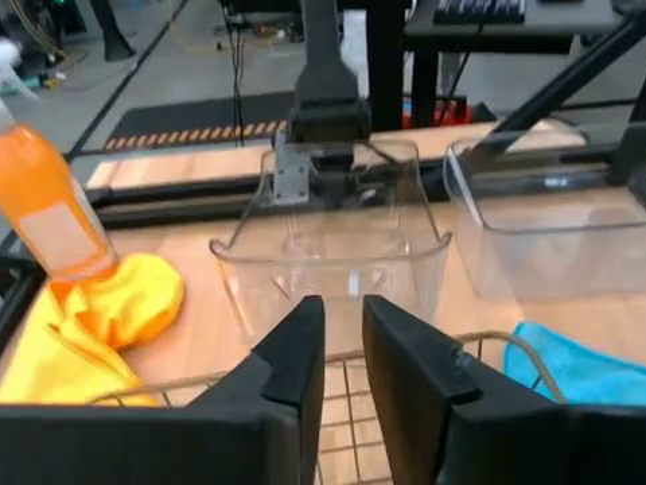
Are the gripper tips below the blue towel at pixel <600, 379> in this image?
no
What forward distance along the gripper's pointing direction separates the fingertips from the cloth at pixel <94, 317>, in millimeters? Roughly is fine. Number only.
291
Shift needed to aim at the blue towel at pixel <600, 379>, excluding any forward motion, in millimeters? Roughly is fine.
218 right, then 154 down
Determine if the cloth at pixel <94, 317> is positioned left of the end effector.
yes
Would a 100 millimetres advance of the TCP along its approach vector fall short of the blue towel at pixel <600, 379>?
yes
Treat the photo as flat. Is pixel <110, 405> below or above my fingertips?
below
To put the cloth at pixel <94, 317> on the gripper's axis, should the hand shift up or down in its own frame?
down
